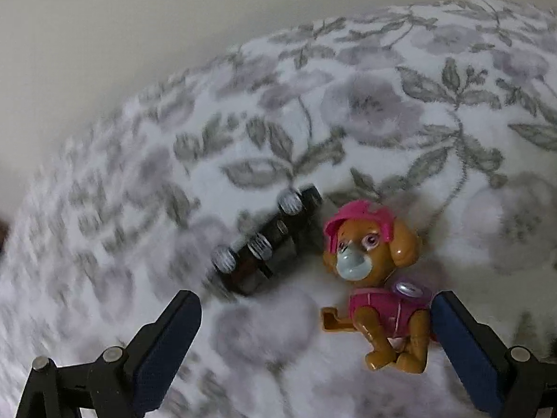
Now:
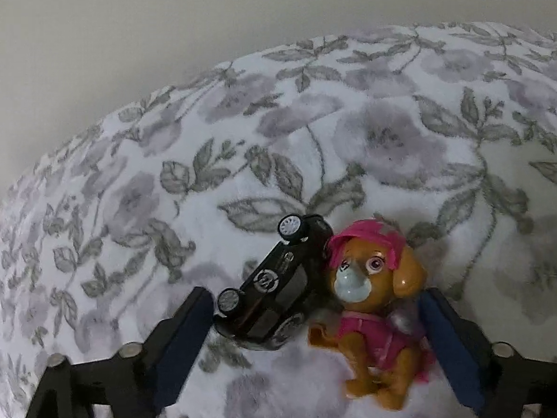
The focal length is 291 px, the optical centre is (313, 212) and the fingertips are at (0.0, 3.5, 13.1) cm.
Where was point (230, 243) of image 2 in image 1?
[229, 198]
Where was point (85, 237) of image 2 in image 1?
[107, 203]
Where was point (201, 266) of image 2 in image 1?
[203, 218]
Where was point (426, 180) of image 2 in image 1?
[401, 139]
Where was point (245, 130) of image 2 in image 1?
[248, 104]
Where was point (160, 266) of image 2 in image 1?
[170, 221]
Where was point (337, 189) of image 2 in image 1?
[320, 149]
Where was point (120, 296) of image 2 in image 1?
[135, 250]
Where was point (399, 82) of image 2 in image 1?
[387, 57]
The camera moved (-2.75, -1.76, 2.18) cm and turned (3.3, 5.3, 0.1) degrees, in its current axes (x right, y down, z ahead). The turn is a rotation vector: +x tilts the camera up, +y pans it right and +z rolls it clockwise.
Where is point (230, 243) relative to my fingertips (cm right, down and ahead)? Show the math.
Match in image 1: (229, 198)
Lens distortion: small
Corrected for the turn = (229, 198) rotated by (-3.3, -5.3, -0.1) degrees = (199, 215)
Shift in x = 199 - 230 = -31 px
Pixels from centre = 199 - 313 = -114 px
Depth = (focal length * move right - pixels from centre * move ahead) / shift = (291 * (-2.75) - (-114) * 2.18) / (-31) = (-800.25 - (-248.52)) / (-31) = -551.73 / (-31) = 17.8 cm
Right of the camera ~ -5.3 cm
Down from the camera ~ 2.0 cm
From the fingertips = (right, down, depth) - fingertips = (-5.3, 2.0, 17.8) - (0.0, 3.5, 13.1) = (-5.3, -1.5, 4.7) cm
Between the fingers? no
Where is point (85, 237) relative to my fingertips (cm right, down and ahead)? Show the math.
Match in image 1: (107, 203)
Lens distortion: too large to triangulate
Depth ~ 20.2 cm
Right of the camera ~ -20.7 cm
Down from the camera ~ 2.3 cm
From the fingertips = (right, down, depth) - fingertips = (-20.7, 2.3, 20.2) - (0.0, 3.5, 13.1) = (-20.7, -1.2, 7.1) cm
Between the fingers? no
